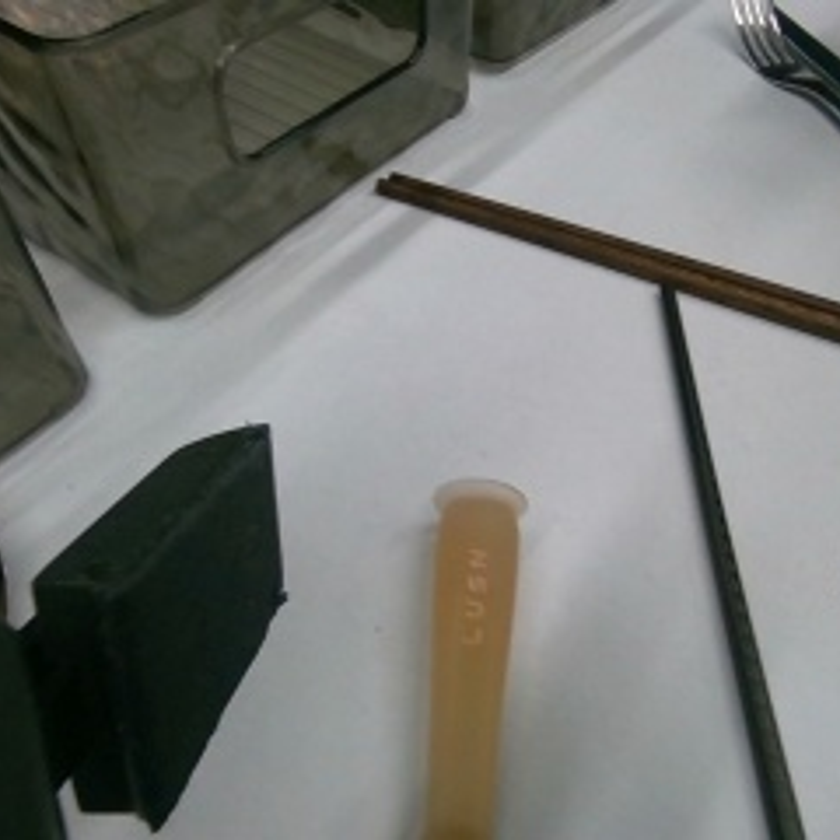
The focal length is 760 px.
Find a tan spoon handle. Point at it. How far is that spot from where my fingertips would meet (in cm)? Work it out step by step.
Where the fingertips would meet: pixel (569, 463), depth ≈ 11.2 cm
Tan spoon handle: pixel (470, 645), depth ≈ 14.4 cm
Forward = object depth − fingertip depth = 14.4 − 11.2 = 3.2 cm
Right of the fingertips ≈ -1.6 cm
Down from the fingertips ≈ 3.7 cm
Straight-line distance = √(forward² + right² + down²) = √(3.2² + (-1.6)² + 3.7²) = 5.1 cm
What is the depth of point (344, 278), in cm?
22.3
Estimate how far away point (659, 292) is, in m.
0.23
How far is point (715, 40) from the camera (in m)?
0.34
